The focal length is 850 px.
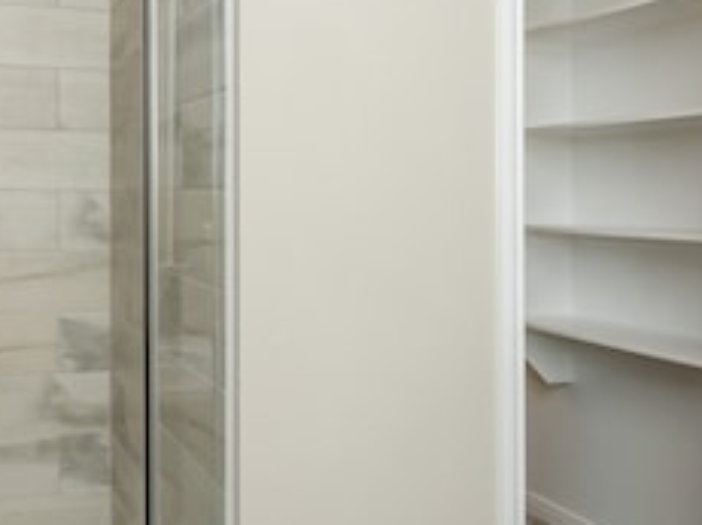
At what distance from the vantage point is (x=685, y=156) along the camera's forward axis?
296 cm

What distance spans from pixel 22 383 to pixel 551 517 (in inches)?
81.6

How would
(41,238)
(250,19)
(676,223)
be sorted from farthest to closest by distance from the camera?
(676,223), (41,238), (250,19)

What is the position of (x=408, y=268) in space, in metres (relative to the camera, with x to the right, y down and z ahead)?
(0.09, 0.01, 1.65)

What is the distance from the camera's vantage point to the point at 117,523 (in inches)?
101

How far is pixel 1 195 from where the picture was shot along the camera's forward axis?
2422 millimetres

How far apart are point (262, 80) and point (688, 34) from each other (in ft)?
6.15

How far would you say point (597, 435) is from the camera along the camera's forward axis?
10.8 ft

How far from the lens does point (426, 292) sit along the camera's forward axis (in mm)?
1663

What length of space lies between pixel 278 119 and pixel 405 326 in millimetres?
453

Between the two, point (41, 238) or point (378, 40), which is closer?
point (378, 40)

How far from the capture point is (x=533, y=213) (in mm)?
3382

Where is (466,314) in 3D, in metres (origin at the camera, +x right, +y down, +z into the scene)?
(0.20, 0.10, 1.70)

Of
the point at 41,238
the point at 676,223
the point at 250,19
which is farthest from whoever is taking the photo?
the point at 676,223

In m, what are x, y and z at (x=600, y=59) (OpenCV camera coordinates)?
(0.82, -0.72, 3.24)

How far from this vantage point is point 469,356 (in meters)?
1.71

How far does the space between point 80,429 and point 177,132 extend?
1.27 m

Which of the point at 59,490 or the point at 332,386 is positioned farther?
the point at 59,490

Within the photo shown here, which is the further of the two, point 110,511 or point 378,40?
point 110,511

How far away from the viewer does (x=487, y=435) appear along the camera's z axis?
1728mm

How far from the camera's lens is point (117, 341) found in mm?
2579

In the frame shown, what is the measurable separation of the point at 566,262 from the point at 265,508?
83.4 inches

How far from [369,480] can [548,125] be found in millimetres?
1712
